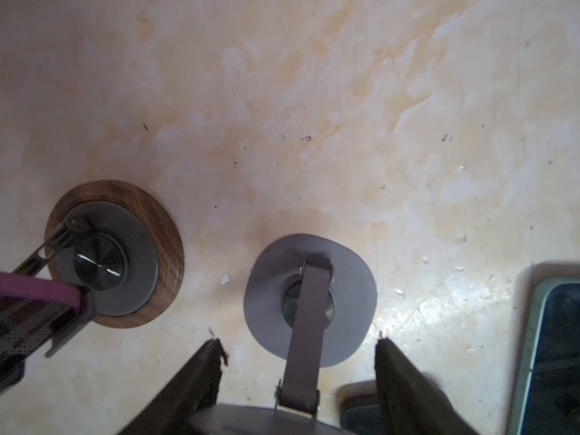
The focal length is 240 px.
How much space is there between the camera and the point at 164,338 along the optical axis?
17.8 cm

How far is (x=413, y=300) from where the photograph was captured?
15.2 centimetres

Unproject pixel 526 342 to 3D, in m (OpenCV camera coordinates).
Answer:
(0.144, 0.071, 0.145)

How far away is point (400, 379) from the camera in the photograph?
0.237 feet

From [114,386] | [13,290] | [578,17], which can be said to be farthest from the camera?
[114,386]

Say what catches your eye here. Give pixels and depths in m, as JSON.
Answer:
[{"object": "wood-ringed stand", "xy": [166, 264], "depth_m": 0.159}, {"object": "grey stand", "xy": [353, 286], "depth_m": 0.155}]

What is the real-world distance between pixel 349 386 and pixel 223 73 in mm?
204

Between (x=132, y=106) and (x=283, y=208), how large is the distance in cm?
11.1

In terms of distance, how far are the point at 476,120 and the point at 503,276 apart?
0.289 ft

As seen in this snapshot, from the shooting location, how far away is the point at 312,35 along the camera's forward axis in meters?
0.135

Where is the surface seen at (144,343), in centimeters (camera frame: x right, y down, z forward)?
(-10.4, 8.5, 18.0)

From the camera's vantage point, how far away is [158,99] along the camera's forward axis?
151 millimetres

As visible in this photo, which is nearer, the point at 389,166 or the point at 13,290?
the point at 13,290

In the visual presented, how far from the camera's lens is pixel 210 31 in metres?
0.141

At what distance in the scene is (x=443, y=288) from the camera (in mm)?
149

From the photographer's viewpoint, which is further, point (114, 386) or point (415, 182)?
point (114, 386)

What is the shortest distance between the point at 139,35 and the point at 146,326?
0.176 m

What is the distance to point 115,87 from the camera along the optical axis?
0.153 metres
